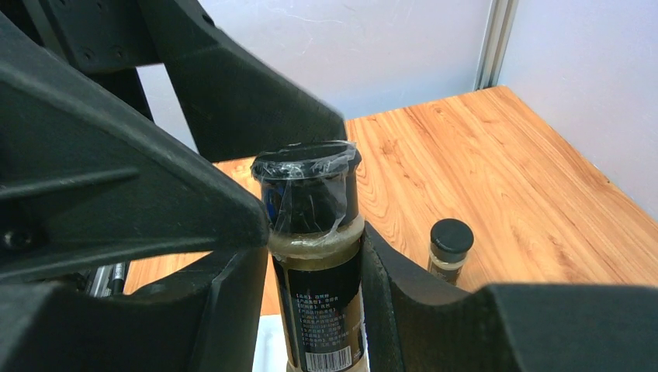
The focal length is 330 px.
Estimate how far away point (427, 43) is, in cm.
62.0
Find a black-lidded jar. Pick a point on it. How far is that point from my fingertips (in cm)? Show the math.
Where the fingertips would meet: at (312, 227), depth ≈ 14.9 cm
Black-lidded jar: at (451, 234), depth ≈ 32.9 cm
Ahead = object depth - fingertip depth = 32.9 - 14.9 = 18.0 cm
Right of the fingertips ≈ 13.0 cm
Down from the fingertips ≈ 3.1 cm
Total distance = √(ahead² + right² + down²) = √(18.0² + 13.0² + 3.1²) = 22.4 cm
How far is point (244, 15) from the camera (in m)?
0.531
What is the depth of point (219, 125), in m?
0.153
